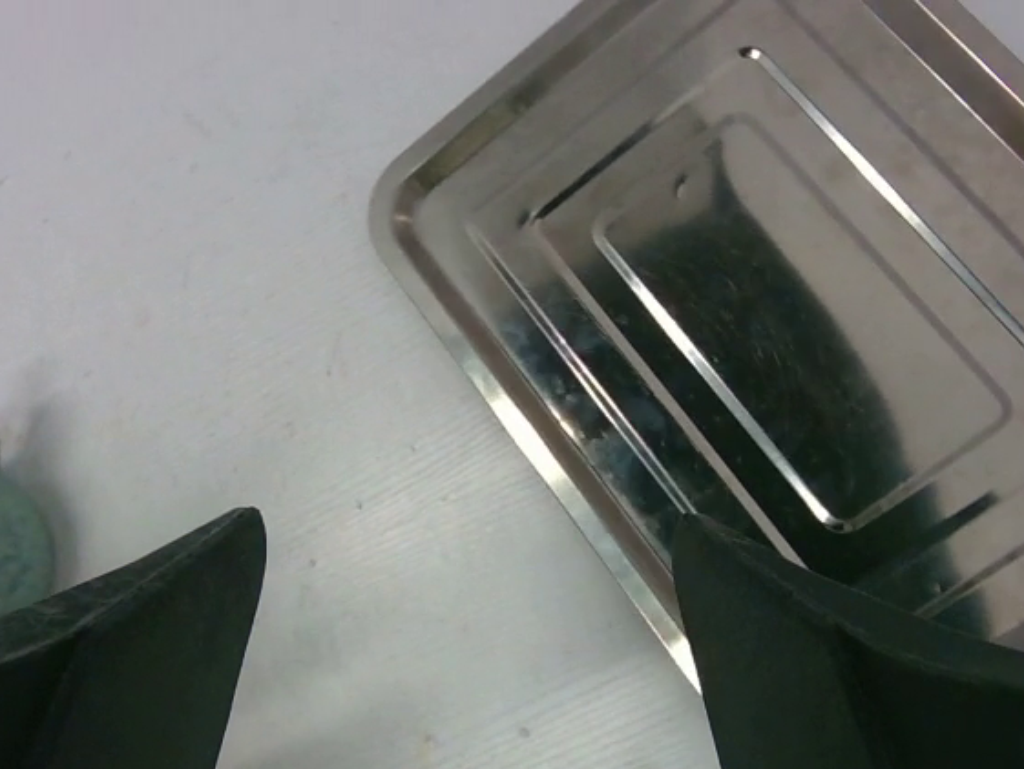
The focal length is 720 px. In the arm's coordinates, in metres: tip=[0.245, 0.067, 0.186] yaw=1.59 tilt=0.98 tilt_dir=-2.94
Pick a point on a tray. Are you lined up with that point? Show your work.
Tray: at (924, 218)
Spot straight below the gripper: (574, 511)
Offset right in the picture ≈ 0.149 m
Offset up in the picture ≈ 0.125 m
Picture right, in the arm's axes = (cos(yaw), sin(yaw)) = (cos(1.59), sin(1.59)) = (-0.019, 1.000)
Picture up, in the arm's axes = (-sin(yaw), cos(yaw)) = (-1.000, -0.019)
Move = offset right * picture right + offset up * picture up = 0.149 * (-0.019, 1.000) + 0.125 * (-1.000, -0.019) = (-0.128, 0.147) m
Goal = tip + move = (0.245, 0.067) + (-0.128, 0.147) = (0.117, 0.214) m
Length of the move = sqrt((-0.128)^2 + 0.147^2) = 0.195 m
Lined up (within 0.02 m)? 0.195 >= 0.02, so no
